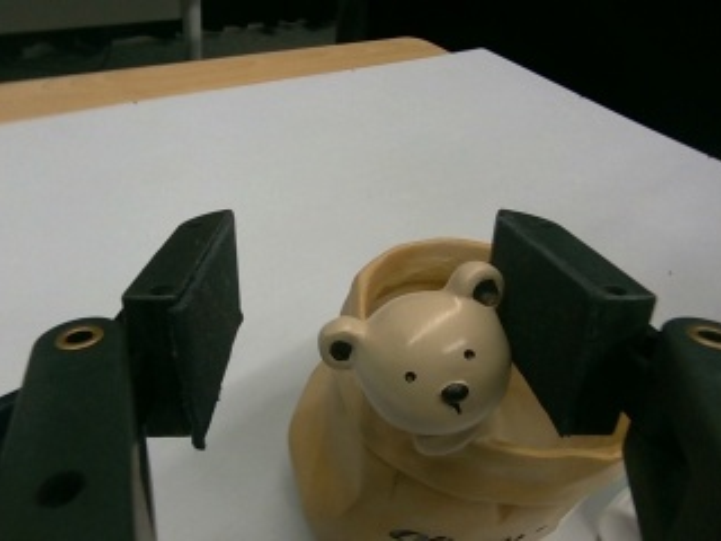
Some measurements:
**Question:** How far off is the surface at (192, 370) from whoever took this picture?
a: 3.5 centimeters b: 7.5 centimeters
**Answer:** b

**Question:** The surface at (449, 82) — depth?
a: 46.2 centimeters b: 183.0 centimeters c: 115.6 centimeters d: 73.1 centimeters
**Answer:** a

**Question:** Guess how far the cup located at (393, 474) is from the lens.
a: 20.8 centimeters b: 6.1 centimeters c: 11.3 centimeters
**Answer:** c

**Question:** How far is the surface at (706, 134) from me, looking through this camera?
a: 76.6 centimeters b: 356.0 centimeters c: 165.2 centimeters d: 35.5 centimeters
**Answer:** a

